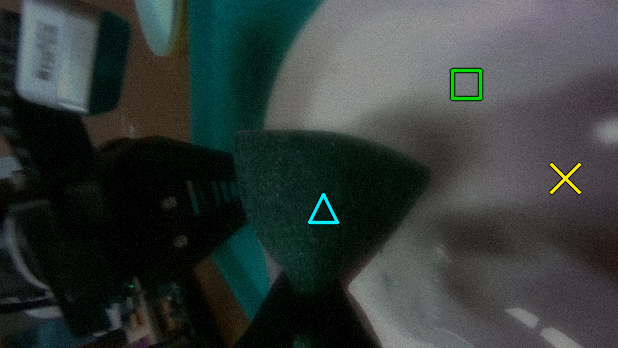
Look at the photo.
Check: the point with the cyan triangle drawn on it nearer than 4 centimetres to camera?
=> no
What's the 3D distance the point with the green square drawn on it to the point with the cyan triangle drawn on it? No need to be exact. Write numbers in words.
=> six centimetres
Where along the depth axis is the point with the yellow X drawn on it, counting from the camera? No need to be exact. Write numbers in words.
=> eight centimetres
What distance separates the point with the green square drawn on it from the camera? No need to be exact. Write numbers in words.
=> ten centimetres
